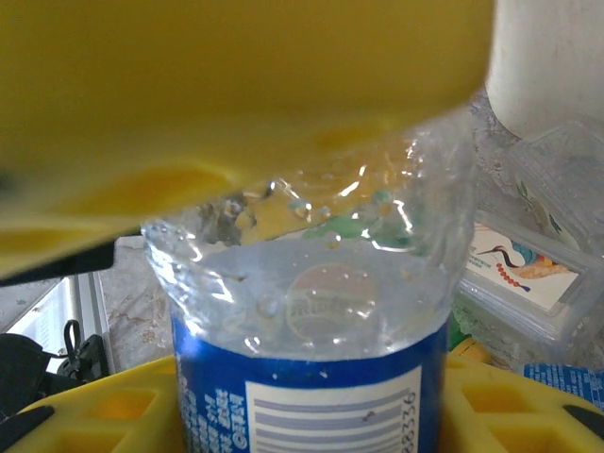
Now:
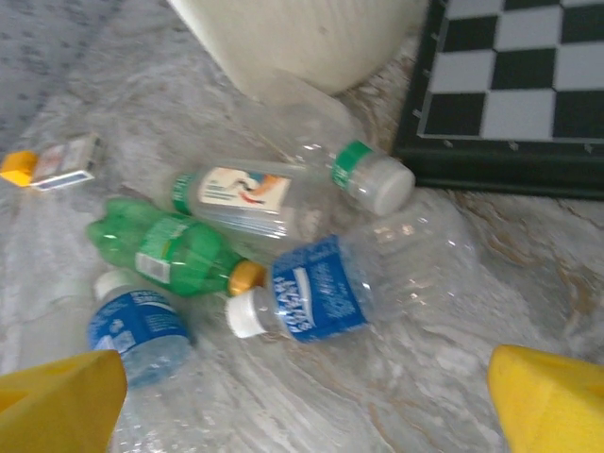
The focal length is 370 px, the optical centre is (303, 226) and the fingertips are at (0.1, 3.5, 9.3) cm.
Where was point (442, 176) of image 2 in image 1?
out of view
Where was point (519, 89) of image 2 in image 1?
out of view
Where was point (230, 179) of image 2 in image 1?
[489, 243]
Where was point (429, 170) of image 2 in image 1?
out of view
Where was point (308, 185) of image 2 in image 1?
[602, 298]
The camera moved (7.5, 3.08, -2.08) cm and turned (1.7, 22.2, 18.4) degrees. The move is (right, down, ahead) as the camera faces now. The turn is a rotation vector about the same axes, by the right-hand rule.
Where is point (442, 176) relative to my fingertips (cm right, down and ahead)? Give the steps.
In image 1: out of view, so can't triangulate
Depth by eye: about 27.0 cm
Right of the camera = (x - centre x) * depth / focal length = (442 - 303) * 27.0 / 370 = 10.1 cm
Down from the camera = (y - centre y) * depth / focal length = (176 - 226) * 27.0 / 370 = -3.6 cm
Offset = (right, down, depth) - fingertips = (10.1, -3.6, 27.0) - (0.1, 3.5, 9.3) = (10.0, -7.1, 17.7) cm
Would closing now pinch that exact spot? no
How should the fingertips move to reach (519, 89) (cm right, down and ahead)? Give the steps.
In image 1: out of view, so can't triangulate
Depth by eye: about 25.0 cm
Right of the camera: about 14.8 cm
Down from the camera: about -9.4 cm
Offset = (right, down, depth) - fingertips = (14.8, -9.4, 25.0) - (0.1, 3.5, 9.3) = (14.7, -12.9, 15.7) cm
Would closing now pinch that exact spot? no
